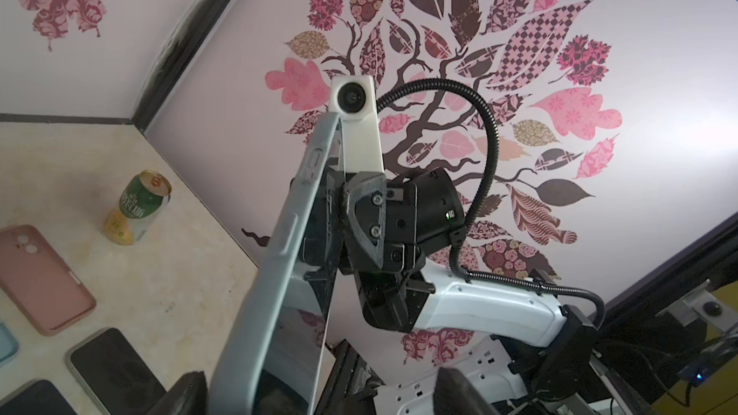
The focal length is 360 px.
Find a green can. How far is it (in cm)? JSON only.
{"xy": [146, 195], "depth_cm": 56.8}
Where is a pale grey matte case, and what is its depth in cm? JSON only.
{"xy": [235, 378], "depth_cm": 7.9}
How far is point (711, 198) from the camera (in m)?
0.646
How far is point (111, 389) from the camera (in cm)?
43.5
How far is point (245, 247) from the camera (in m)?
0.928
